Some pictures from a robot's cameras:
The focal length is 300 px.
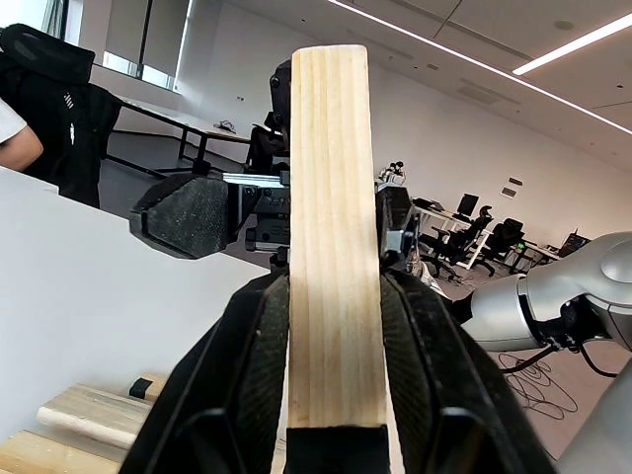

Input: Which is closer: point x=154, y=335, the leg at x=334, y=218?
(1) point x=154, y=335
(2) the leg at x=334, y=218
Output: 2
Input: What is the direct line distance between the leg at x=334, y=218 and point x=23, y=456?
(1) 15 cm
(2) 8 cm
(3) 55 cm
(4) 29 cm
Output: 4
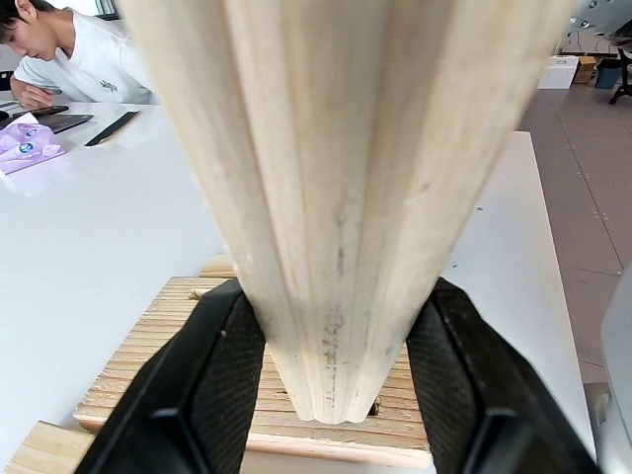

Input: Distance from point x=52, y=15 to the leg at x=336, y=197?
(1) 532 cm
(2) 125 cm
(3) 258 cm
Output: 2
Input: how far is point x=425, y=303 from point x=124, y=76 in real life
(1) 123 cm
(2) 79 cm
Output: 1
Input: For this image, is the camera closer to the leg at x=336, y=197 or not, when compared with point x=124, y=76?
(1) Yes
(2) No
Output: 1
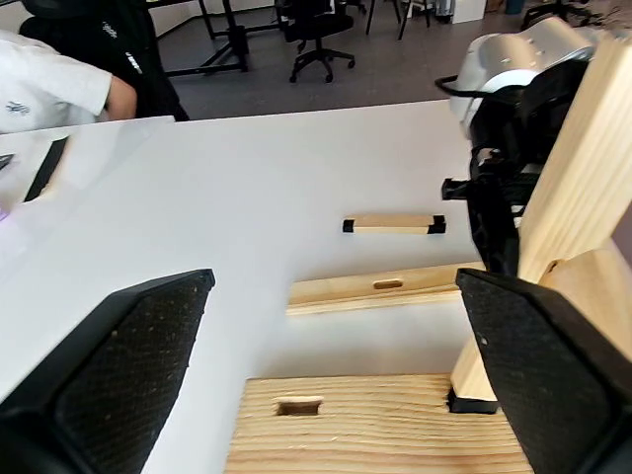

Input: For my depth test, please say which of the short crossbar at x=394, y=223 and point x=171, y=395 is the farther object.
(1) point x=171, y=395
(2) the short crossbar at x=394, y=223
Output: 2
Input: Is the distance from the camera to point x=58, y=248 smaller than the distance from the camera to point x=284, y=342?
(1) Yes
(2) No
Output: 2
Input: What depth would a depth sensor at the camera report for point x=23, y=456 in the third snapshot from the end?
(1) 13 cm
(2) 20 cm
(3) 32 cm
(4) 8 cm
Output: 2
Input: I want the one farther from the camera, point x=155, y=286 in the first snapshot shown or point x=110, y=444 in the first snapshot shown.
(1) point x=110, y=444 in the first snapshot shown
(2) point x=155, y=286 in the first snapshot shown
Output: 2
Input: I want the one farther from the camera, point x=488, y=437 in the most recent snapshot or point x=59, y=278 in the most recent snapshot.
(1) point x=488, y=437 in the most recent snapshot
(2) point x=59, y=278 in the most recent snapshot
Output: 2
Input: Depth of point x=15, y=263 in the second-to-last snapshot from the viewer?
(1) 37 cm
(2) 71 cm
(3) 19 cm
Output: 1
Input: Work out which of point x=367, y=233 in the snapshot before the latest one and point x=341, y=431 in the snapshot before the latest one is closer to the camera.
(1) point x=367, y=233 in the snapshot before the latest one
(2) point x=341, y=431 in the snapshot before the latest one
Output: 1
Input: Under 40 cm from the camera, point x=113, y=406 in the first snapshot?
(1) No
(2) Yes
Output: 2
